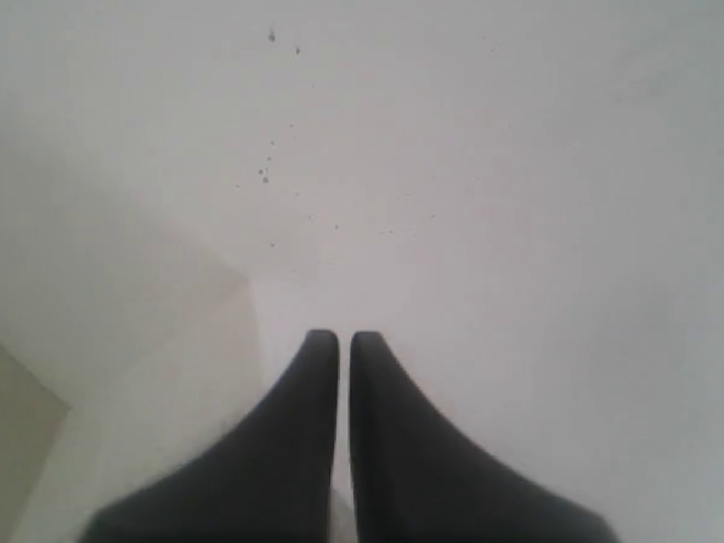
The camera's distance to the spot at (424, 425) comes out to 8.1 cm.
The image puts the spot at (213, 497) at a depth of 5.9 cm.
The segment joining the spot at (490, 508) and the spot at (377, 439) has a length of 2.4 cm.
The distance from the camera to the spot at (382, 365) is 10.2 cm.
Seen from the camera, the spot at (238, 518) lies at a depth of 5.5 cm.
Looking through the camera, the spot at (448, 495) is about 6.2 cm away.
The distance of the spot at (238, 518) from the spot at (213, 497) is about 0.6 cm.
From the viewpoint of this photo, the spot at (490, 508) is 5.9 cm away.
